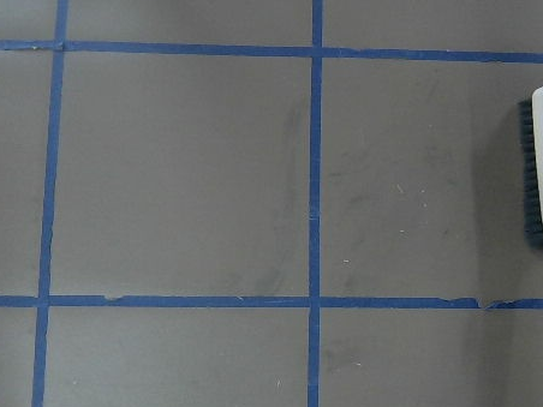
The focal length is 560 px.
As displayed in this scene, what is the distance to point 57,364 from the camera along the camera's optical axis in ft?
1.659

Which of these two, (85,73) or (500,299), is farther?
(85,73)

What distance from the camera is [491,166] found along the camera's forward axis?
1.700 feet

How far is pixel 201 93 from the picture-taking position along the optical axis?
21.10 inches

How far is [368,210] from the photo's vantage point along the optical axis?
516mm

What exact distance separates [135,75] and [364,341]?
0.327 metres

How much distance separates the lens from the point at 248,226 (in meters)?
0.518

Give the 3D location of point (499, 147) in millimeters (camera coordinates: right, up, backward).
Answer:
(217, 54, -521)

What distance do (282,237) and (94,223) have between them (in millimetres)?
172

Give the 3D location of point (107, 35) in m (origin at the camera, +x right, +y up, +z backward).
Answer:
(-0.153, 0.158, -0.546)

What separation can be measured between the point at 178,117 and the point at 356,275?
222mm

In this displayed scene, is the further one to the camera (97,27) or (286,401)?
(97,27)

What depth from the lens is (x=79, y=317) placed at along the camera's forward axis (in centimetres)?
51.0

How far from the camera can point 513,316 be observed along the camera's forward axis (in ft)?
1.638

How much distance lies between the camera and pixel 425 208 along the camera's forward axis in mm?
515

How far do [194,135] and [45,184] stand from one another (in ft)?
0.467

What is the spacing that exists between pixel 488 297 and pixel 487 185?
105 millimetres

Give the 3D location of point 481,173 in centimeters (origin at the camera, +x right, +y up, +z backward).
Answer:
(19.9, 2.9, -51.8)

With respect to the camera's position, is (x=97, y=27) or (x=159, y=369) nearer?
(x=159, y=369)

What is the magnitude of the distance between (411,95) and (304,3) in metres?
0.136

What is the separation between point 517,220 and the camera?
0.511 metres
